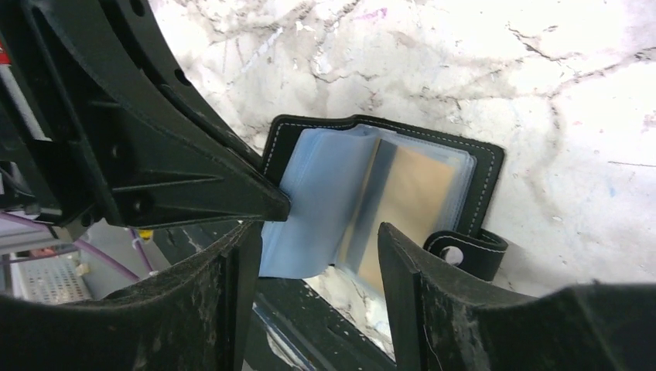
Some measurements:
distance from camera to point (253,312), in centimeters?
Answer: 30.8
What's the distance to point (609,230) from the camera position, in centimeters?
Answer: 13.5
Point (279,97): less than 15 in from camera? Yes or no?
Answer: Yes.
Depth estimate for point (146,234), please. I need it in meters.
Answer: 0.463
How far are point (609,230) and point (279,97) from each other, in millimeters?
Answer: 215
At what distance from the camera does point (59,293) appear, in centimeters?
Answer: 69.3
